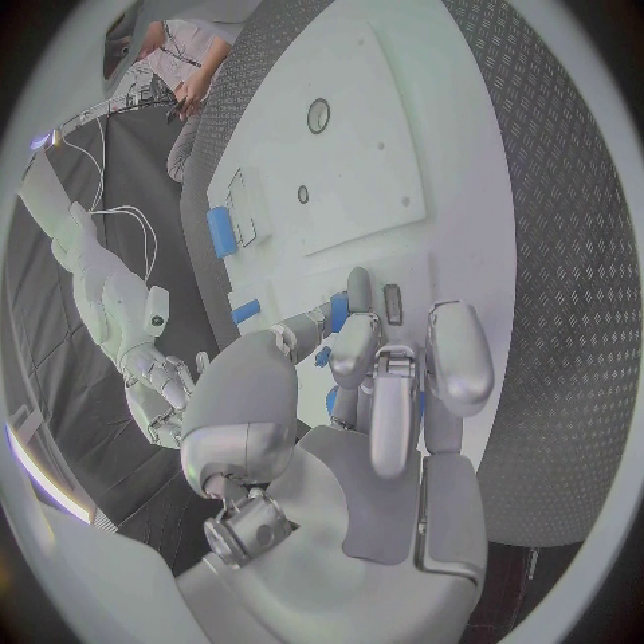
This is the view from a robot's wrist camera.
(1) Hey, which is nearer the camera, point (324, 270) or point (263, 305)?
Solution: Point (324, 270).
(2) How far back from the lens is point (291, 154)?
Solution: Approximately 5.1 inches.
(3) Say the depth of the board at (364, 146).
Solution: Approximately 3.6 inches.
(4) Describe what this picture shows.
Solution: A fisheye view shows a grey robot hand over a white table with a pale board and several blue items, with another robot arm and a person off to the left.
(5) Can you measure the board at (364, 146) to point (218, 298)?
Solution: Approximately 17.4 inches.
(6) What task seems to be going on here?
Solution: A robot seems to be handling small parts at a white table.
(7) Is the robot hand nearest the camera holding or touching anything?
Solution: Its fingers are over the table near some small blue parts, but it isn't clear whether it is holding any of them.
